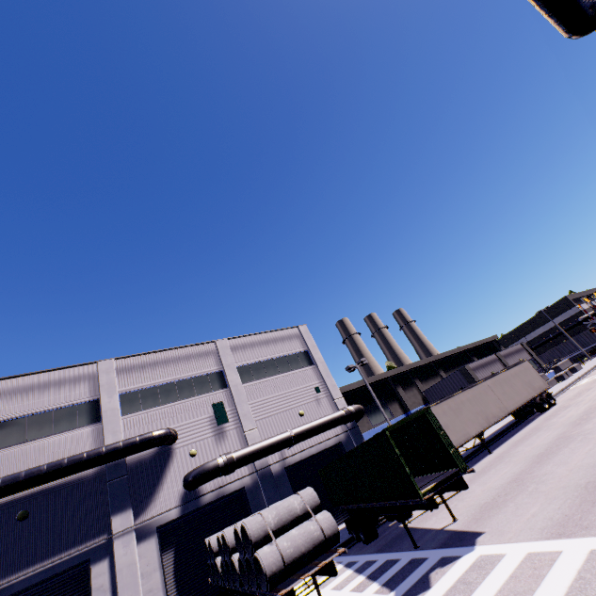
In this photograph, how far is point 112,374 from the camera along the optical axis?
65.2 feet

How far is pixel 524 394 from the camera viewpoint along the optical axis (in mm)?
24217

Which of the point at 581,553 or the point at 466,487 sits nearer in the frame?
the point at 581,553

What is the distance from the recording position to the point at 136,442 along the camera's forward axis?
677 inches

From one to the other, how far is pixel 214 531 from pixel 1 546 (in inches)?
380

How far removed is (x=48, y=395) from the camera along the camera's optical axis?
18010 mm

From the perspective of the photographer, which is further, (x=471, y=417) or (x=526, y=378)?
(x=526, y=378)

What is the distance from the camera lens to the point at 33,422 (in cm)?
1706

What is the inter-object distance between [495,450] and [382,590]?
15.1m

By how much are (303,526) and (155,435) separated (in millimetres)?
12763

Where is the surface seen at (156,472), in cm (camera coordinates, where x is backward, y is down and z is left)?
(-1764, 1025, 831)

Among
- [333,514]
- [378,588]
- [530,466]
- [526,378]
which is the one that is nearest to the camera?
[378,588]

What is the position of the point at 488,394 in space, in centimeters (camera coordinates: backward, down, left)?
(-2255, 719, -1416)

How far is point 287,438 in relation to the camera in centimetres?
2022

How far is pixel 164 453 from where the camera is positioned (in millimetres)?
18379

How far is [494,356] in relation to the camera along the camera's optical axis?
137 feet

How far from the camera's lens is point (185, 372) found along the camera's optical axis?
2200cm

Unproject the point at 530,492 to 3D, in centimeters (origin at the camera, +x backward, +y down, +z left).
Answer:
(-1018, 657, -781)

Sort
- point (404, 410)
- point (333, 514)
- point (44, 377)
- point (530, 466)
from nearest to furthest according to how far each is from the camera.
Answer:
point (530, 466) < point (44, 377) < point (333, 514) < point (404, 410)

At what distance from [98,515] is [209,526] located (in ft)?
19.1

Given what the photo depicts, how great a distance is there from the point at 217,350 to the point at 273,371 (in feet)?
16.1

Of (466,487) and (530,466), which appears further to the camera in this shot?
(530,466)

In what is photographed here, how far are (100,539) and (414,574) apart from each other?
15325 mm
